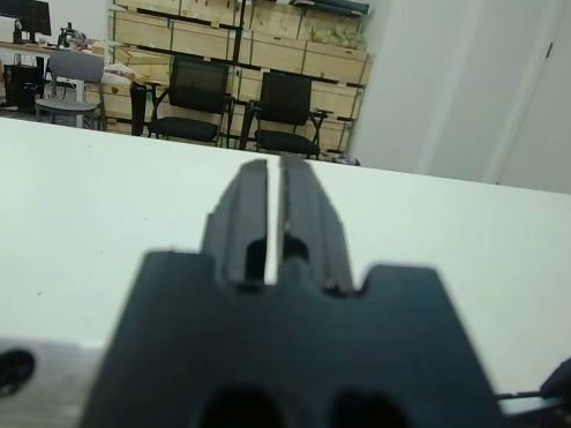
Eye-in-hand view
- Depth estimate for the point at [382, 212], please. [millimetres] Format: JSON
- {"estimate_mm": 491}
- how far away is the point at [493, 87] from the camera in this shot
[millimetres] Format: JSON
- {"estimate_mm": 2427}
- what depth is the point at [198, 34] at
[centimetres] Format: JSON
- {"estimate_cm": 270.3}
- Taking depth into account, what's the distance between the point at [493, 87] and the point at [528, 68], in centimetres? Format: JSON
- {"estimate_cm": 23.4}
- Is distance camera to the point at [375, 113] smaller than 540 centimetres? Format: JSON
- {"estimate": true}
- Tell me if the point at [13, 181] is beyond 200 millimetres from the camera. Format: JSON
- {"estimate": true}
